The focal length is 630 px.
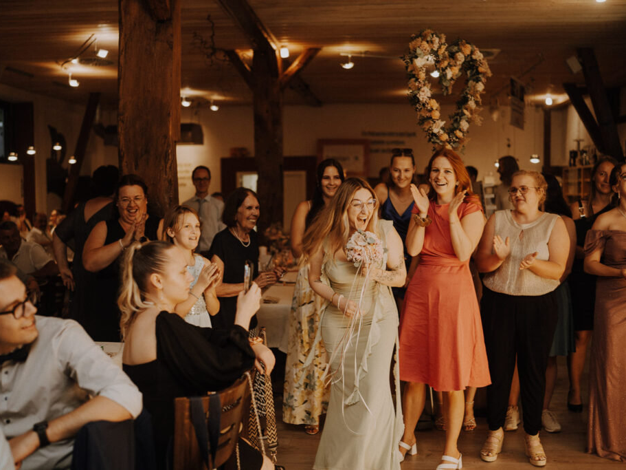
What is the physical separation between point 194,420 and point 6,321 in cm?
66

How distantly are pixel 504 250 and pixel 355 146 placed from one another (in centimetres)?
1156

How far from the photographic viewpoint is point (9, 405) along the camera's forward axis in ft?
6.50

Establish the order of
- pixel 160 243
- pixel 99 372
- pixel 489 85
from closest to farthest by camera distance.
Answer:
pixel 99 372
pixel 160 243
pixel 489 85

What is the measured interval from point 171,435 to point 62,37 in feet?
24.8

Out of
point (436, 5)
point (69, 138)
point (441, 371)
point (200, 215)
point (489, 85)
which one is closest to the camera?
point (441, 371)

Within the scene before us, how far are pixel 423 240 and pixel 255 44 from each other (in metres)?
5.31

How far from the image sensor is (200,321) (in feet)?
11.6

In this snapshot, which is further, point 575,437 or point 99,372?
point 575,437

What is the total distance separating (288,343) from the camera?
4558 millimetres

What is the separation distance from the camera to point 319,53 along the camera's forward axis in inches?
360

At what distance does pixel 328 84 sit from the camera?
1228 cm

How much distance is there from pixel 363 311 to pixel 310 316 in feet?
3.67

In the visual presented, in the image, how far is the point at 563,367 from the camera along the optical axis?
20.7ft

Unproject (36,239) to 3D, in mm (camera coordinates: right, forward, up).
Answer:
(-3995, 9019, -59)

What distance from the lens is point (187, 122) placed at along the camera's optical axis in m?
15.3

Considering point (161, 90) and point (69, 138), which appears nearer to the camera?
point (161, 90)

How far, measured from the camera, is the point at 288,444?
13.5ft

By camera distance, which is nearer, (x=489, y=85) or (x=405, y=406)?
(x=405, y=406)

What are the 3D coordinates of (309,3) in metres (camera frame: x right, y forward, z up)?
(-0.04, 6.71, 2.47)

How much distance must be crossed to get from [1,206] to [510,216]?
11.2m

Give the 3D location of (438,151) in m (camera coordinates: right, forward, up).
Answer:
(0.76, 3.78, 0.50)

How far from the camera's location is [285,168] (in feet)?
49.9
